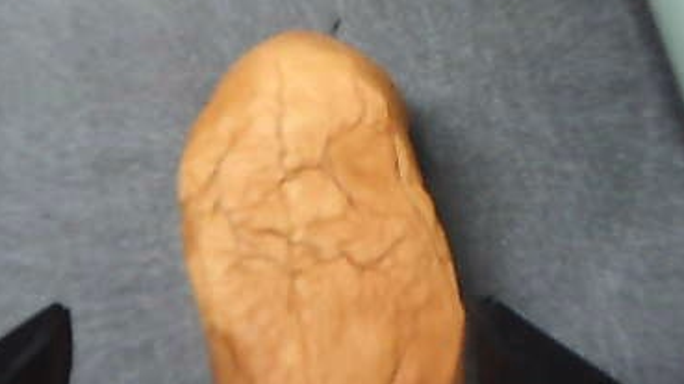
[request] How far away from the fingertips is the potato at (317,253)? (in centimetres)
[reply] It's 2.7 centimetres.
